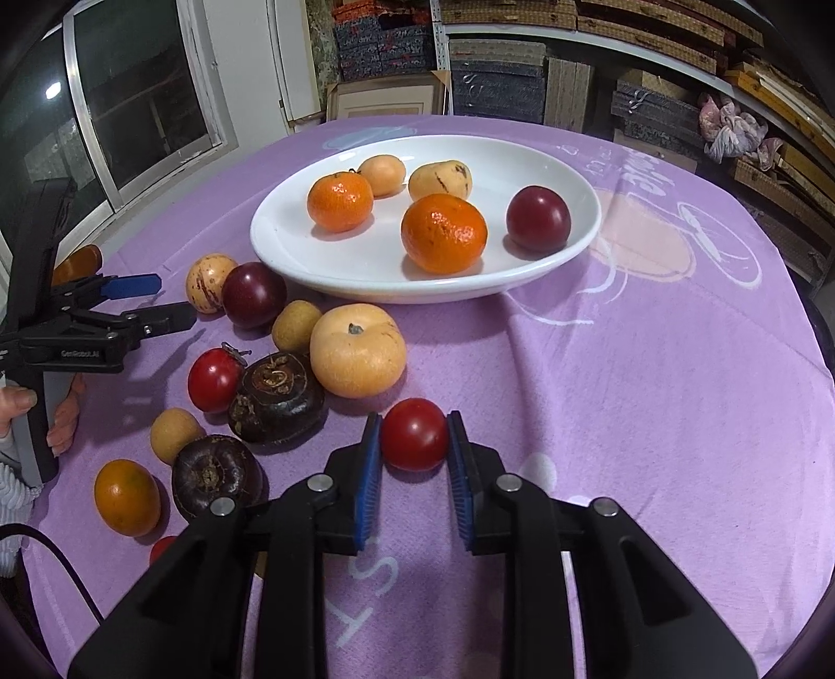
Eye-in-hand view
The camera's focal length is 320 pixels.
Operator: Estimate the pale round fruit's real width, not how big it looks in the image. Report lengths in mm. Number only.
Robot: 41
Operator: What depth would a depth sensor at the camera report for the small red tomato, in mm? Number only.
Robot: 107
Operator: Which is farther out, the dark plum or the pale round fruit?
Robot: dark plum
